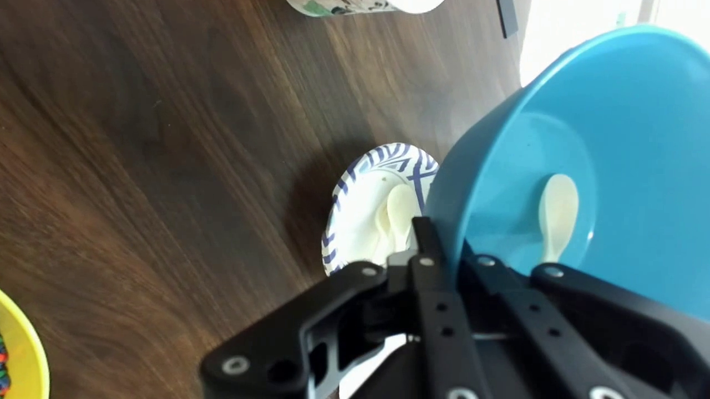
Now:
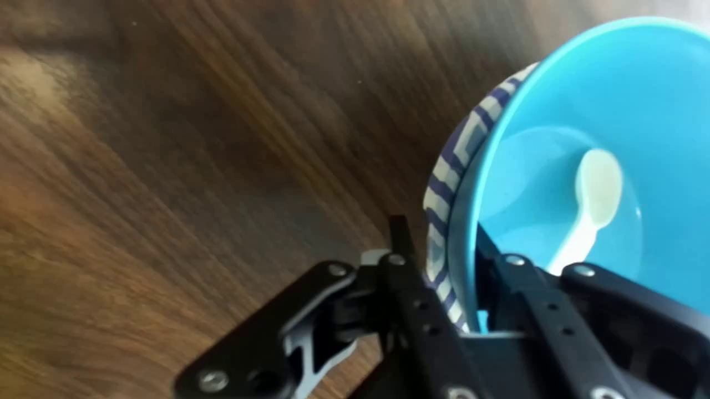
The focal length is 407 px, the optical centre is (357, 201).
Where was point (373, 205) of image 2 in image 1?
[286, 233]
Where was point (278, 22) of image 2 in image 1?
[243, 129]
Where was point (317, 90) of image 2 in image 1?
[260, 165]
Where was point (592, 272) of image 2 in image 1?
on the gripper
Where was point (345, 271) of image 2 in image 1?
on the gripper
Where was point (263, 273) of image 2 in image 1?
[217, 273]
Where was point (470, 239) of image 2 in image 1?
moved
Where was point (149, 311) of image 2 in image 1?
[143, 296]
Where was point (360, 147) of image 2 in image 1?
[281, 198]
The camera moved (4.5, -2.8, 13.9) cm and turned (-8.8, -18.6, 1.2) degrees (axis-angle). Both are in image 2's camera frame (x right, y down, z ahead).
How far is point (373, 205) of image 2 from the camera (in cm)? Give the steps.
Match in image 1: (286, 233)
Lens distortion: small
Without the rotation = (286, 233) rotated by (8.8, 18.6, -1.2) degrees = (420, 170)
Shift in x = 420 - 373 = 47 px
Pixels from centre = 420 - 357 = 63 px
Depth = (focal length * move right - pixels from centre * move ahead) / shift = (407 * 4.5 - 63 * 13.9) / 47 = (1831.5 - 875.7) / 47 = 955.8 / 47 = 20.3 cm
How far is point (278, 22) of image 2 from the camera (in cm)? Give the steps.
Match in image 1: (243, 129)
Lens distortion: small
Without the rotation = (243, 129) rotated by (8.8, 18.6, -1.2) degrees = (374, 67)
Shift in x = 374 - 278 = 96 px
Pixels from centre = 374 - 357 = 17 px
Depth = (focal length * move right - pixels from centre * move ahead) / shift = (407 * 4.5 - 17 * 13.9) / 96 = (1831.5 - 236.3) / 96 = 1595.2 / 96 = 16.6 cm
